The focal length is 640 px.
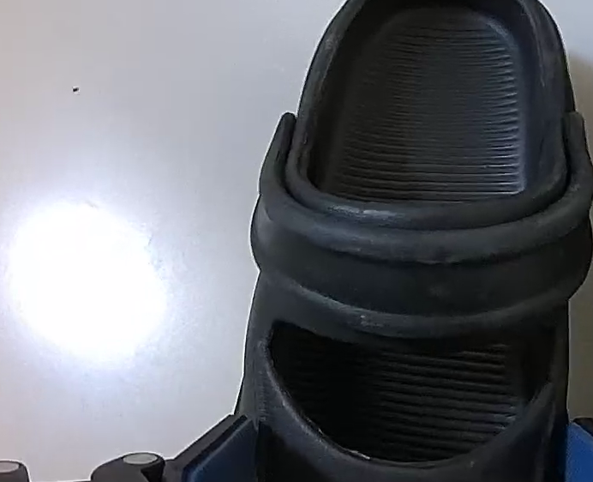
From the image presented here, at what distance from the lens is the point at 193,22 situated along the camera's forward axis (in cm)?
30.4

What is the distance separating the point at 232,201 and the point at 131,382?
8.6 centimetres

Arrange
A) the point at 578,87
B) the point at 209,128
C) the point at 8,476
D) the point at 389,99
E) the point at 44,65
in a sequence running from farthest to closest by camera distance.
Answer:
the point at 44,65
the point at 209,128
the point at 578,87
the point at 389,99
the point at 8,476

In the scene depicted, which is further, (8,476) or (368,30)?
(368,30)

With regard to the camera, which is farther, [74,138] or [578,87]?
[74,138]

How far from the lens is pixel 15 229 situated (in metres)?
0.300

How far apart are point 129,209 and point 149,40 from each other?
0.299 ft

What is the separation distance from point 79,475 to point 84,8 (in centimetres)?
24.5

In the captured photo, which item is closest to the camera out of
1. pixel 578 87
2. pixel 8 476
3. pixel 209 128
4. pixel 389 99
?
pixel 8 476

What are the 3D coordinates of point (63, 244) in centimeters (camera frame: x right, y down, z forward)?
(-11.1, 0.0, 28.7)

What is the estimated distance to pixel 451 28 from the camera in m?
0.177

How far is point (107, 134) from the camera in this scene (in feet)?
0.978

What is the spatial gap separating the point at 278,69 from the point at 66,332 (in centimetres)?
15.0

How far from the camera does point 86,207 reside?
0.949 feet

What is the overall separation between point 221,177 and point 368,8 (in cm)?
11.4

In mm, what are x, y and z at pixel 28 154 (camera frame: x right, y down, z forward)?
(-142, -46, 311)

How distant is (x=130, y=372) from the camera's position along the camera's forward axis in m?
0.258

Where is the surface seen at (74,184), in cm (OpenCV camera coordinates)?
(-10.8, -2.8, 29.5)

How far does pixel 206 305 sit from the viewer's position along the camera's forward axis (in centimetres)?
25.6

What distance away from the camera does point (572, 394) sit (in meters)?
0.204

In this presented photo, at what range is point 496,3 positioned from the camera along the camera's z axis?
0.557 ft

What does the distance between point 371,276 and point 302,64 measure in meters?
0.188

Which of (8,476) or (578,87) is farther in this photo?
(578,87)
